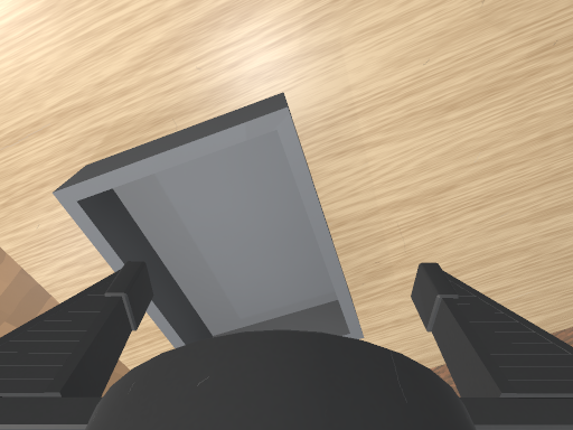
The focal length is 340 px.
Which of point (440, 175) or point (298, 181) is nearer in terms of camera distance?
point (298, 181)

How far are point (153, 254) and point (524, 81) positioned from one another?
209 millimetres

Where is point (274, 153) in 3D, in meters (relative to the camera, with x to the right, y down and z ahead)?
(-0.006, -0.030, 0.167)

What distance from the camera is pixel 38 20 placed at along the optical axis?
5.36 inches

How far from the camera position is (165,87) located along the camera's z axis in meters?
0.152

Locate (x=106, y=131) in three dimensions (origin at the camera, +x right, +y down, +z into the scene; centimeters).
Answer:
(-8.6, -4.0, 16.0)

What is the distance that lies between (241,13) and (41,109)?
10.0 centimetres

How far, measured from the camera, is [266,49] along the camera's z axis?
0.146 meters

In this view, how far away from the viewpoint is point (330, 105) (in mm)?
160

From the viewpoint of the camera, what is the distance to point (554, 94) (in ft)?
0.536

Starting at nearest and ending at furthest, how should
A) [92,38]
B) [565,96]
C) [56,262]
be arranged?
[92,38] → [565,96] → [56,262]

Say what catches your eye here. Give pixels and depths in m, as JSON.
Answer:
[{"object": "tray", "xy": [219, 227], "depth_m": 0.187}]

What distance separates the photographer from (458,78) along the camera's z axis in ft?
0.515

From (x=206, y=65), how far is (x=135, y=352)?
0.199 metres

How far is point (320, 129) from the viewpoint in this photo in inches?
6.50

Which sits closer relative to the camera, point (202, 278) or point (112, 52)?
point (112, 52)

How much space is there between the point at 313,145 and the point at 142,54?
8.6 centimetres

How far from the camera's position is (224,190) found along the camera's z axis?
0.175 metres
